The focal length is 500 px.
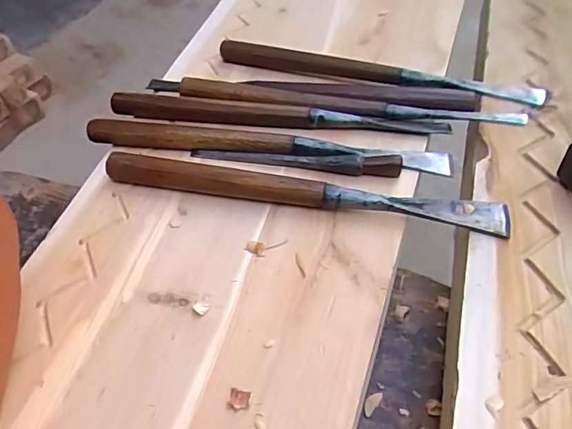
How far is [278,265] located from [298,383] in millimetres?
71

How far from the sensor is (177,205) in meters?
0.319

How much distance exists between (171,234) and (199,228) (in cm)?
1.7

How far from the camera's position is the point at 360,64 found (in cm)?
40.0

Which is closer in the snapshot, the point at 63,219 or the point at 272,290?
the point at 272,290

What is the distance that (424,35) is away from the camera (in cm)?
46.5

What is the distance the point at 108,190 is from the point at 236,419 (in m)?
0.180

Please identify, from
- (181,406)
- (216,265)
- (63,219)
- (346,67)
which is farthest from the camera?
(346,67)

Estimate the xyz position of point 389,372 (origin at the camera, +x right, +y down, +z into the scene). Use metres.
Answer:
(0.063, 0.095, 0.300)

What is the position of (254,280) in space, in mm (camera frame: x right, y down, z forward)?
(-17, 37, 276)

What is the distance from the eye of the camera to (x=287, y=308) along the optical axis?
0.858 ft

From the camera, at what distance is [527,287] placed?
25.6 cm

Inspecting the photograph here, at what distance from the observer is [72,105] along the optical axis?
1511mm

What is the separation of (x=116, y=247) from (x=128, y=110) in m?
0.130

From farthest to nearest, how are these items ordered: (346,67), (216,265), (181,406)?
(346,67) → (216,265) → (181,406)

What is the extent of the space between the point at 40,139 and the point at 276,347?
1446 mm

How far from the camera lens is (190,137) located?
13.57 inches

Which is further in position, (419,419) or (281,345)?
(419,419)

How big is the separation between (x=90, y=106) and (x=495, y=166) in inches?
60.33

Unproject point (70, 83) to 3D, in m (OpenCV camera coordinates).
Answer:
(-0.713, -0.435, 1.641)

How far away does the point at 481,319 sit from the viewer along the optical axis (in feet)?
0.804

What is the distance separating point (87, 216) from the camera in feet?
1.043
